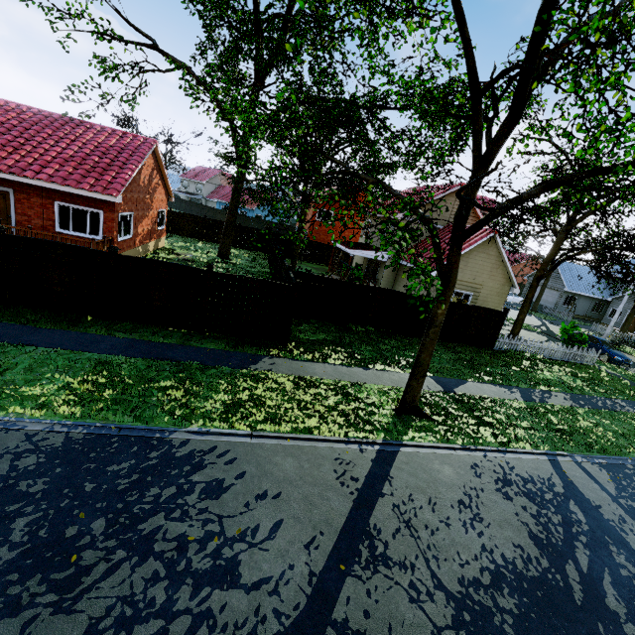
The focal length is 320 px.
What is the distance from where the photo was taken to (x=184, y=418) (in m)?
7.57

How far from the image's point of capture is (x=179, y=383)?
28.5 ft

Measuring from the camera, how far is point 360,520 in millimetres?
6023

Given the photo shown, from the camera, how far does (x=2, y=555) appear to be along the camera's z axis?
168 inches

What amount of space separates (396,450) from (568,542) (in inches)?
149

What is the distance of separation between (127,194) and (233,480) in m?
16.5

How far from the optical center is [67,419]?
677 centimetres

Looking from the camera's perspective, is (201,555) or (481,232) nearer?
(201,555)

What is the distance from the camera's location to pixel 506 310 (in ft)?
56.9

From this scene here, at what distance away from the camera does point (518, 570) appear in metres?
5.78

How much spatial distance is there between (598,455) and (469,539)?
7.43 m

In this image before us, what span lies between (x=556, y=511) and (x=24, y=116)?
89.1 ft

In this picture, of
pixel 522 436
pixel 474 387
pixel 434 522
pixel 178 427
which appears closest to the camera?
pixel 434 522

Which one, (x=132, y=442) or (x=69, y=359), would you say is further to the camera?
(x=69, y=359)

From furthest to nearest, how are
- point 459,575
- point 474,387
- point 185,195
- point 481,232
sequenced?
1. point 185,195
2. point 481,232
3. point 474,387
4. point 459,575

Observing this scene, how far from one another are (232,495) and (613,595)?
23.4 ft

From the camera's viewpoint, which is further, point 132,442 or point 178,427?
point 178,427

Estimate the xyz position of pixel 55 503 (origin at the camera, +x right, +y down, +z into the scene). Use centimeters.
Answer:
(-418, 296, 506)

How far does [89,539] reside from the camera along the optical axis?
185 inches

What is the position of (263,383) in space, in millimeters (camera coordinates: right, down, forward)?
(-1641, 2002, 9633)

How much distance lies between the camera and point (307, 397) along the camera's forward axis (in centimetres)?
937

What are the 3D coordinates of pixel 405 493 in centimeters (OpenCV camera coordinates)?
(191, 383, 691)

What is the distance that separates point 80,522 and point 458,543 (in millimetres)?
6529
